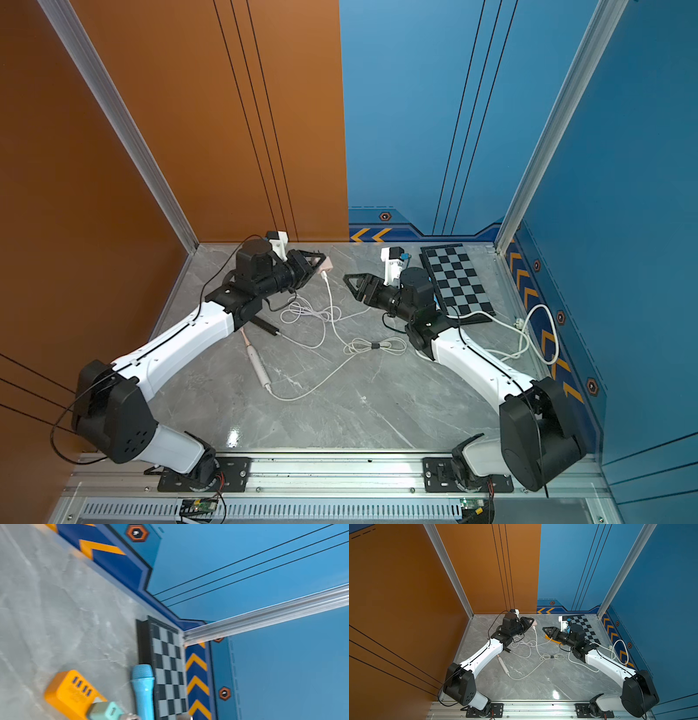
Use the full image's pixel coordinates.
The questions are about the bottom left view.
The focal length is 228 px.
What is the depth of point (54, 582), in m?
0.386
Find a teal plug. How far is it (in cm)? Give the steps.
Pixel: (106, 715)
Edges: (87, 716), (120, 717)
Apparent span = sqrt((120 - 87)^2 + (717 - 716)^2) = 33 px
Physical span ≈ 5.0 cm
Depth = focal length * physical span / apparent span = 228 * 5.0 / 33 = 34.5 cm
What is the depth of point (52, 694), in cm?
32.6
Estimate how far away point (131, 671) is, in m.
0.520
